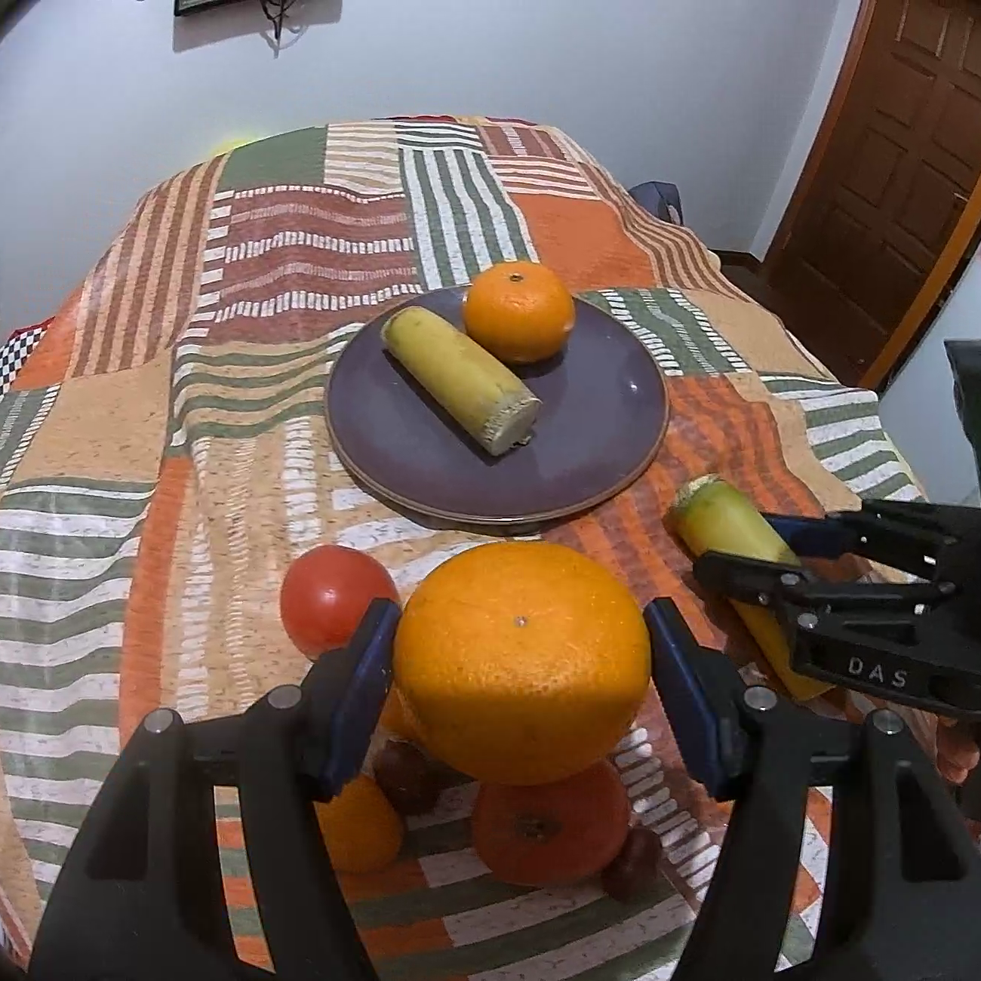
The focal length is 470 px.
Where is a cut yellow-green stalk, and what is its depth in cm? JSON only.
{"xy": [458, 373], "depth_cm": 22.6}
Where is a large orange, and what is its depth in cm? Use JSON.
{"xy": [521, 648], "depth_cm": 8.9}
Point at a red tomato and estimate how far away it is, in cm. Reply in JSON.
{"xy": [328, 587], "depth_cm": 14.8}
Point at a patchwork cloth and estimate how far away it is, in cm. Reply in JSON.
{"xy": [139, 492], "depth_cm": 19.4}
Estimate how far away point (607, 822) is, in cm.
10.4
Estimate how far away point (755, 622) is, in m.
0.168
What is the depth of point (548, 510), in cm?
20.7
